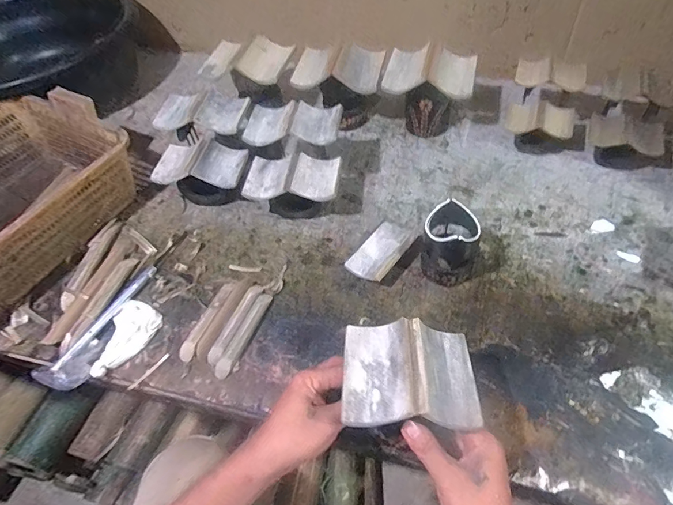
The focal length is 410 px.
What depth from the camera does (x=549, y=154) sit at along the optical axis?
67.0 centimetres

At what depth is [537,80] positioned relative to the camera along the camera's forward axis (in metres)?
0.622

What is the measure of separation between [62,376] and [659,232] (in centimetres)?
80.1

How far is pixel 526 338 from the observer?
494 mm

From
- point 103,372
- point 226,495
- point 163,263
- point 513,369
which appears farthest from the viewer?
point 163,263

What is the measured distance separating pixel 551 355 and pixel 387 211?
313 mm

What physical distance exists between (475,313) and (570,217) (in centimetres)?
22.9

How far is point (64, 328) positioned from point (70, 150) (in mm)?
394

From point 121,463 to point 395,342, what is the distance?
0.649 metres

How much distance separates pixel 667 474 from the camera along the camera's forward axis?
0.388m

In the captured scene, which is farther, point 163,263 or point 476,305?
point 163,263

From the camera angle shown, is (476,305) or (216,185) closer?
(476,305)

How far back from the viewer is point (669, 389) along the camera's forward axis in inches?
17.07

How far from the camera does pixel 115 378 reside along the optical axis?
524 mm

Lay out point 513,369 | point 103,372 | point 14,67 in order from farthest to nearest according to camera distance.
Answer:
point 14,67
point 103,372
point 513,369

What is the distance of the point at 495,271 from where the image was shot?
55.4 centimetres

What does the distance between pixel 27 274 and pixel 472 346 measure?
59.2 centimetres

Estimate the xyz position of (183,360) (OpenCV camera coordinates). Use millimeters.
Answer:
(-184, 132, 524)

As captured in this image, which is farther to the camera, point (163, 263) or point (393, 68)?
point (393, 68)

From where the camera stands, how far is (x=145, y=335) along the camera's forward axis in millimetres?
549

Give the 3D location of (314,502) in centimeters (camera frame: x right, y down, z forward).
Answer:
(-3.7, 46.9, 77.5)

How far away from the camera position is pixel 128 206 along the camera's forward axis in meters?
0.655

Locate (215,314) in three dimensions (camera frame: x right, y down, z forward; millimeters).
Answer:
(-152, 80, 546)
